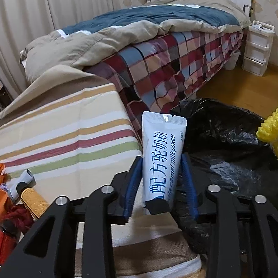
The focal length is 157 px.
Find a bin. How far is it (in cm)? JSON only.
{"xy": [223, 133], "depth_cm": 30.4}
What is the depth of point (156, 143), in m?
0.11
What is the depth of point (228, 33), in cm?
96.3
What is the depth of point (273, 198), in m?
0.19
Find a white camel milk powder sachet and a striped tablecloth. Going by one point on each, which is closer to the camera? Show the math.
White camel milk powder sachet: pixel (162, 151), depth ≈ 10.4 cm
Striped tablecloth: pixel (70, 133), depth ≈ 18.2 cm
Depths: 10.4 < 18.2
Closer to the camera: white camel milk powder sachet
